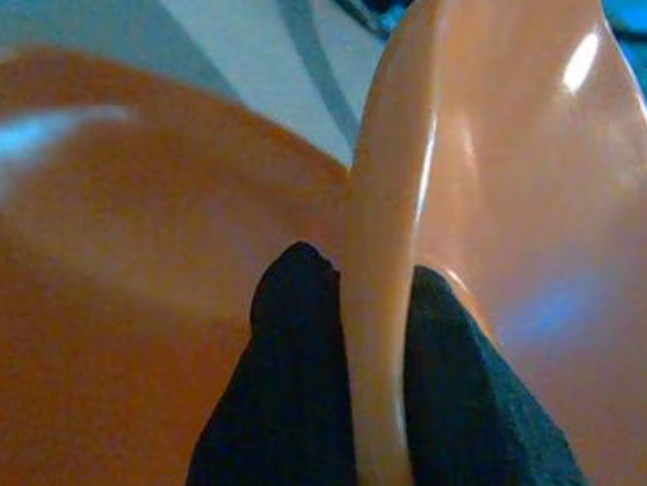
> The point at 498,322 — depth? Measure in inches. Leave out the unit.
6.9
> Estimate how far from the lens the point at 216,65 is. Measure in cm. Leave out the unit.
23.2
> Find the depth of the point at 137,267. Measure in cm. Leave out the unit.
15.4
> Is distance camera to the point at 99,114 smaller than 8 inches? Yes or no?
Yes
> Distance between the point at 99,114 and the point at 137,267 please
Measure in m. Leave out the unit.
0.043
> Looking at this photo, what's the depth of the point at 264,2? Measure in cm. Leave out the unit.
29.0
